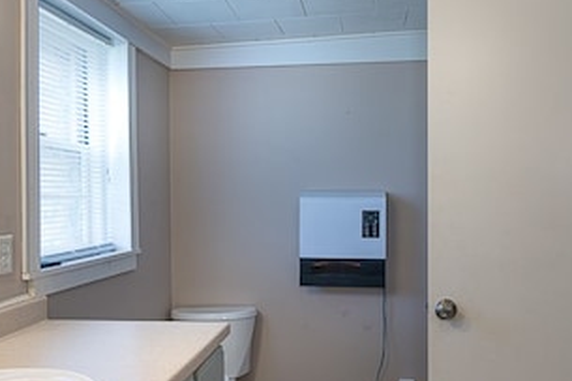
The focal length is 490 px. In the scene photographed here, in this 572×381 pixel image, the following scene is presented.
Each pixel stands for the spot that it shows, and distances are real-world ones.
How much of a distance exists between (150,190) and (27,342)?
1191 millimetres

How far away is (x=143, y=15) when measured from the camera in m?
2.26

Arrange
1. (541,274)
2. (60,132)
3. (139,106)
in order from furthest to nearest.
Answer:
1. (139,106)
2. (60,132)
3. (541,274)

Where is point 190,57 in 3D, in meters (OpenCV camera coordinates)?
(-0.52, -0.72, 2.71)

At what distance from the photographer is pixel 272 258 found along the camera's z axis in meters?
2.62

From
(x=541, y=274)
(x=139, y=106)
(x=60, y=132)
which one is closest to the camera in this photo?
(x=541, y=274)

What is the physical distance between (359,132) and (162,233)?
3.83ft

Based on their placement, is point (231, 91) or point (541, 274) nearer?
point (541, 274)

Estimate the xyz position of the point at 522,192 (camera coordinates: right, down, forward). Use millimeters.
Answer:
(746, 8, 1528)

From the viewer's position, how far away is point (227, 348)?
241 centimetres

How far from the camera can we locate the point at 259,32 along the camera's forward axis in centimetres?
249

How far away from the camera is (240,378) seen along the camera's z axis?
2591 millimetres

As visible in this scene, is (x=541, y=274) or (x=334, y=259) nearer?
(x=541, y=274)

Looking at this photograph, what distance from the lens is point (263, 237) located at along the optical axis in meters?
2.64

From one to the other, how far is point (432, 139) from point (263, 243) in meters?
1.25

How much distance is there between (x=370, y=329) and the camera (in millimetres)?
2520

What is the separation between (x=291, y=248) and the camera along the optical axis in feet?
8.55

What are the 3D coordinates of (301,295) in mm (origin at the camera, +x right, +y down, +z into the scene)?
(82, 562, 2595)

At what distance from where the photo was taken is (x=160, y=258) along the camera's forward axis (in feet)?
8.46

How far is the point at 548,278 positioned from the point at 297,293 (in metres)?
1.36

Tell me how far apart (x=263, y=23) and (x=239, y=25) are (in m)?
0.12

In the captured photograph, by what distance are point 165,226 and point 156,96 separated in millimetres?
681

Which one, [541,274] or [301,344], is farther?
[301,344]
